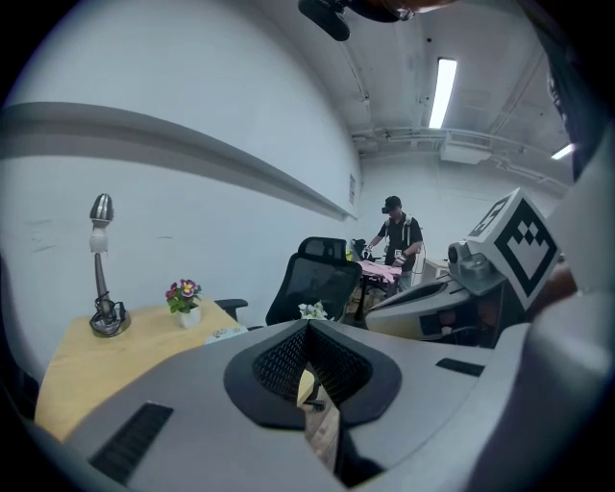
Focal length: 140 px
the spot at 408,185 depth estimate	280 cm.
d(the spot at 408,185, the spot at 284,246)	325 cm.
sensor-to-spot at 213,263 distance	80 cm.
